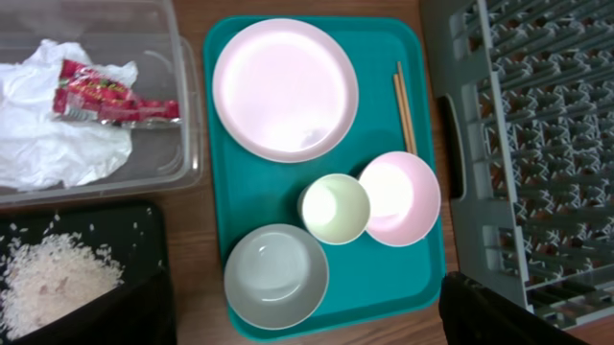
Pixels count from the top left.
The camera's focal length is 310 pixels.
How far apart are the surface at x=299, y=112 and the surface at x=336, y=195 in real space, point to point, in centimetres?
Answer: Around 12.0 cm, point to point.
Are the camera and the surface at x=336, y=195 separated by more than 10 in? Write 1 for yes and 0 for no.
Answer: 1
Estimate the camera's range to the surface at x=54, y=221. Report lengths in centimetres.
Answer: About 34.9 cm from the camera.
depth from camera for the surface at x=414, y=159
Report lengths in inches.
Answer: That's 15.8 in.
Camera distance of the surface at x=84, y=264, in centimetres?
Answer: The depth is 35.2 cm.
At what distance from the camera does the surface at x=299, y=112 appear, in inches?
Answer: 16.3 in.
